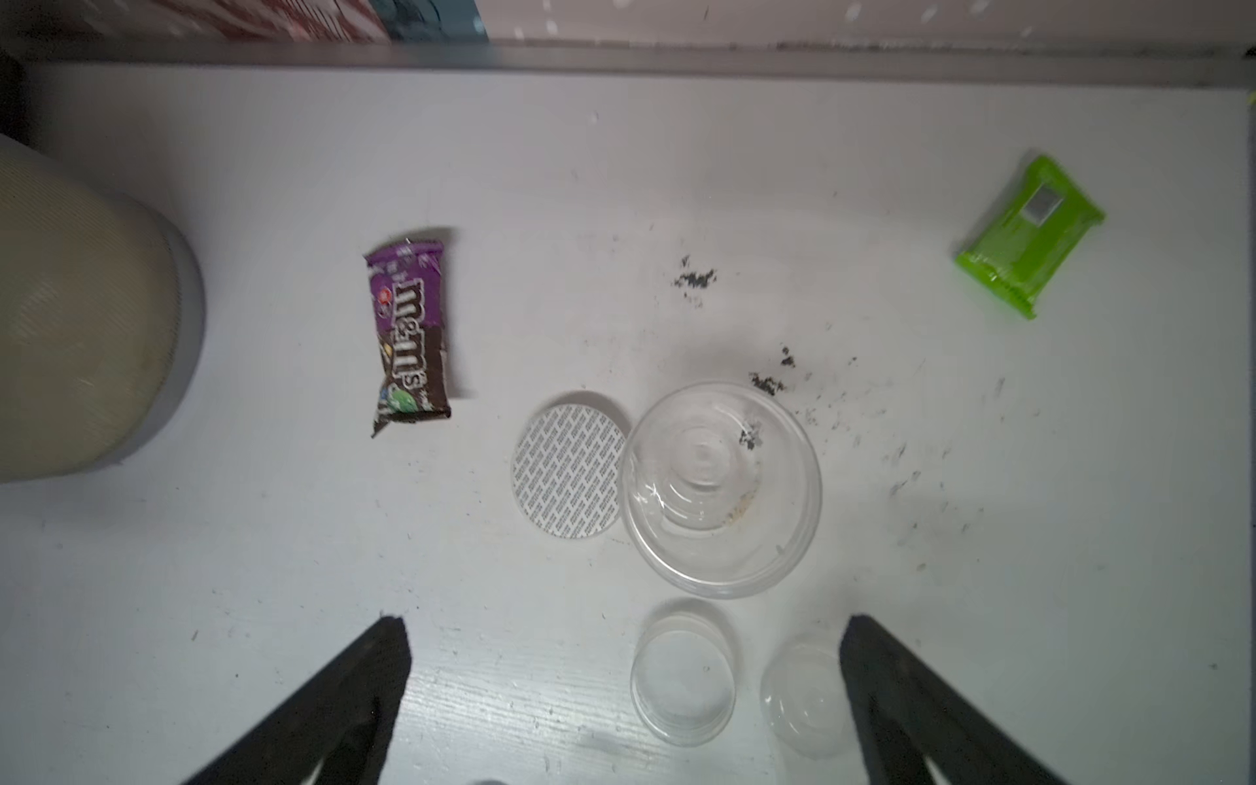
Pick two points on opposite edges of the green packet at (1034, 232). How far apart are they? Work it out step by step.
Physical span ≈ 7.9 cm
Edges: (991, 290), (1073, 182)
Span in the image = √((1073 − 991)² + (290 − 182)²) = 136 px
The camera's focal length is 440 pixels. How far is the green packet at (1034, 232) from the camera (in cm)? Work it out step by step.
Distance from the camera = focal length × physical span / span in the image = 440 × 7.9 / 136 = 25.6 cm
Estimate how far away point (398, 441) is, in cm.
31.8
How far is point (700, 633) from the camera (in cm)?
28.3
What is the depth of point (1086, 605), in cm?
26.1
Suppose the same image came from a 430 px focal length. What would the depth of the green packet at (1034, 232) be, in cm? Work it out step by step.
Distance from the camera = focal length × physical span / span in the image = 430 × 7.9 / 136 = 25.0 cm
